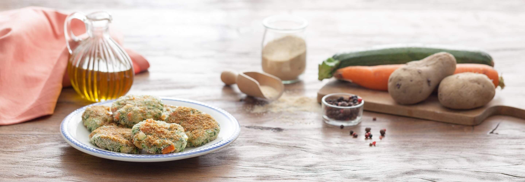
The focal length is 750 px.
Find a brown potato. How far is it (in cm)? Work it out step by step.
Location: (420, 77)
Edge pixels: (390, 95), (454, 57)
Apparent size = sqrt((454 - 390)^2 + (95 - 57)^2) = 74 px
Physical size ≈ 10.8 cm
Distance from the camera = focal length * physical size / apparent size = 750 * 10.8 / 74 = 109.5 cm
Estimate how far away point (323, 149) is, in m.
0.976
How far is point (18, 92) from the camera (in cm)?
106.5
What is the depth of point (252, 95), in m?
1.140
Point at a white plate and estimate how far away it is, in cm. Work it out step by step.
Location: (85, 146)
Edge pixels: (63, 137), (240, 130)
Apparent size = sqrt((240 - 63)^2 + (137 - 130)^2) = 177 px
Physical size ≈ 22.1 cm
Distance from the camera = focal length * physical size / apparent size = 750 * 22.1 / 177 = 93.6 cm
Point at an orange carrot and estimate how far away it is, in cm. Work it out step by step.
Location: (383, 73)
Edge pixels: (333, 74), (497, 73)
Apparent size = sqrt((497 - 333)^2 + (74 - 73)^2) = 164 px
Physical size ≈ 25.5 cm
Distance from the camera = focal length * physical size / apparent size = 750 * 25.5 / 164 = 116.6 cm
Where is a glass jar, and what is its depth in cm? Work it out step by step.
Location: (96, 59)
Edge pixels: (80, 12), (110, 98)
Apparent size = sqrt((110 - 80)^2 + (98 - 12)^2) = 91 px
Physical size ≈ 13.2 cm
Distance from the camera = focal length * physical size / apparent size = 750 * 13.2 / 91 = 108.8 cm
